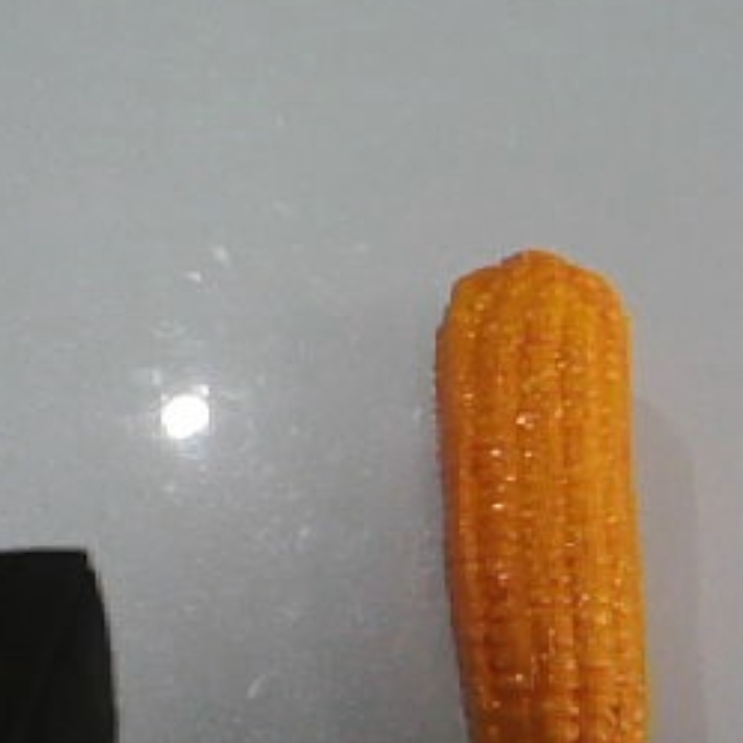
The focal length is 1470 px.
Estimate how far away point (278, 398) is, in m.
0.387
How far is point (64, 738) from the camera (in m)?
0.100
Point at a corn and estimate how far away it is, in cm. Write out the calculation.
Position in the image: (535, 338)
Opposite edges: (449, 568), (640, 557)
Size in the image = √((640 − 449)² + (568 − 557)²) = 191 px
Physical size ≈ 4.1 cm
Depth = focal length × physical size / size in the image = 1470 × 4.1 / 191 = 31.6 cm
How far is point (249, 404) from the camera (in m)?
0.387
